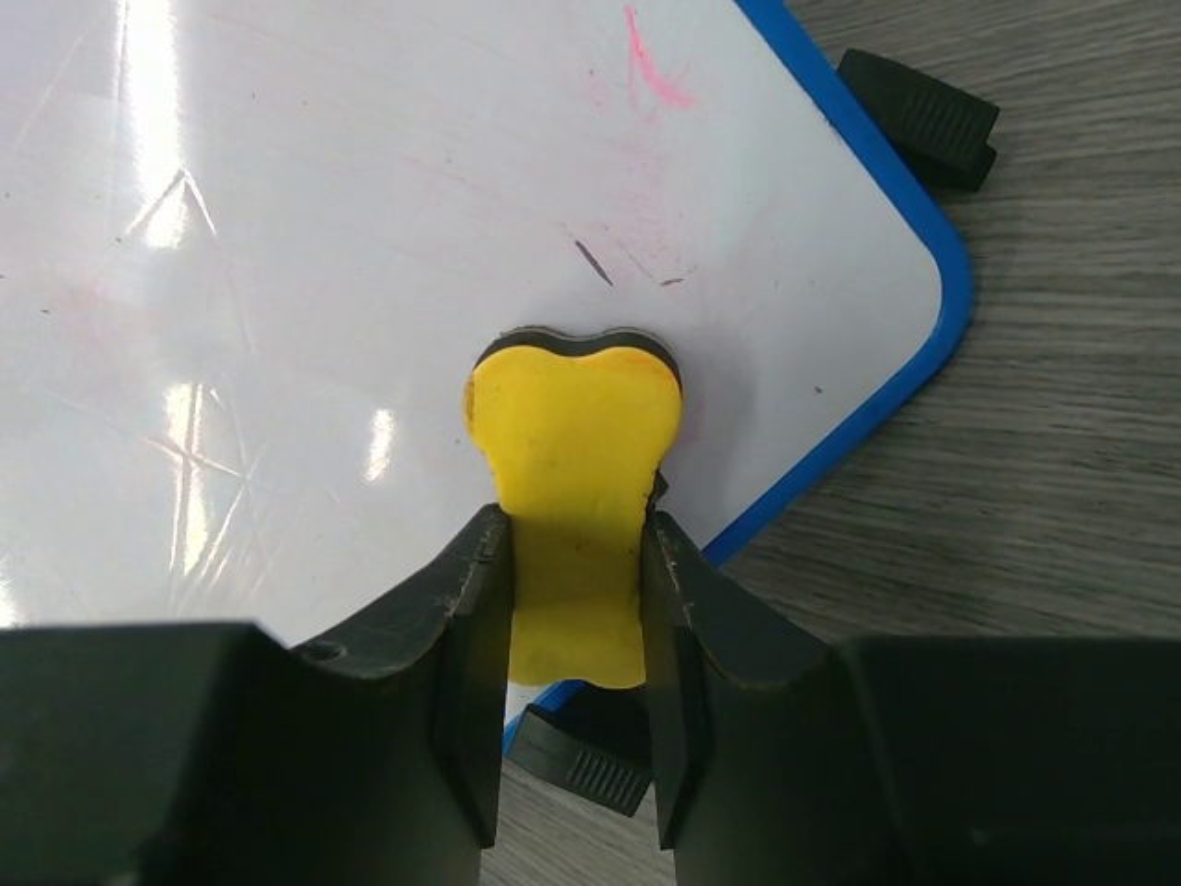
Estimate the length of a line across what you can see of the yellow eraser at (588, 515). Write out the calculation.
Physical size ≈ 7.0 cm
Edge pixels: (563, 336), (614, 689)
Size in pixels = √((614 − 563)² + (689 − 336)²) = 357 px
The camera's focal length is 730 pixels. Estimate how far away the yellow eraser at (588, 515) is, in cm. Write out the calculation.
Distance = focal length × physical size ÷ size in pixels = 730 × 7.0 ÷ 357 = 14.3 cm
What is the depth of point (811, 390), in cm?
15.0
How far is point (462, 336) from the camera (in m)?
0.151
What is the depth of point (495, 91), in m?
0.139
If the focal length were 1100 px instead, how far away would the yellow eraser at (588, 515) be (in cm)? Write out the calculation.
Distance = focal length × physical size ÷ size in pixels = 1100 × 7.0 ÷ 357 = 21.6 cm
